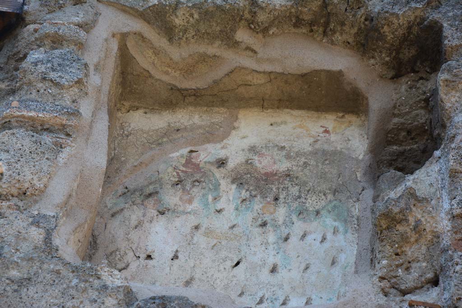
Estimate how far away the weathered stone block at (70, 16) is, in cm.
339.1
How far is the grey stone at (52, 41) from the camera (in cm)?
325.6
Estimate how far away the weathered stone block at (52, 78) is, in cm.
304.2
